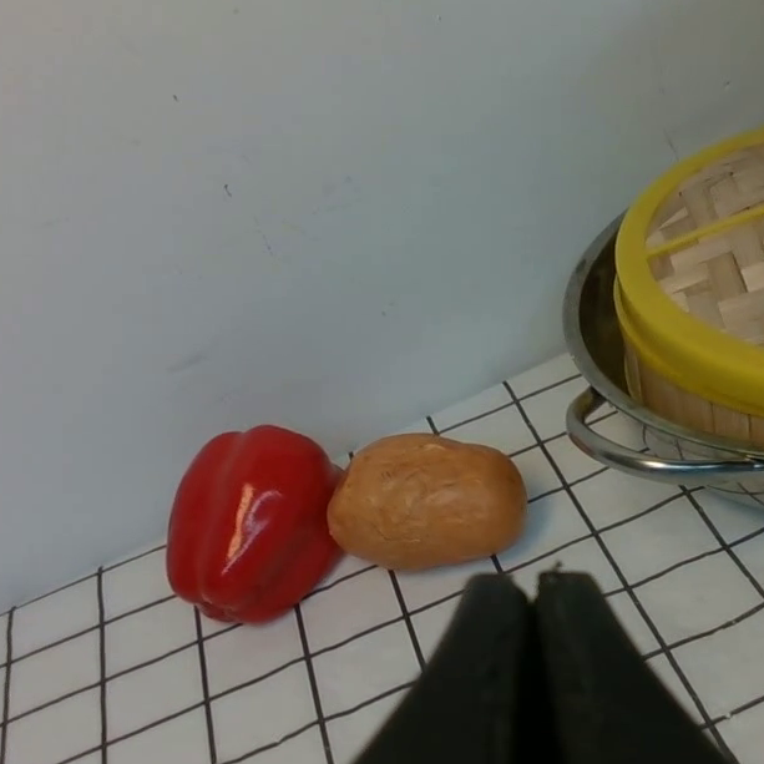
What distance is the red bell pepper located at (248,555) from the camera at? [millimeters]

It's roughly 514 mm from the lens.

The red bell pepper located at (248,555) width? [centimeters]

About 7.5 cm.

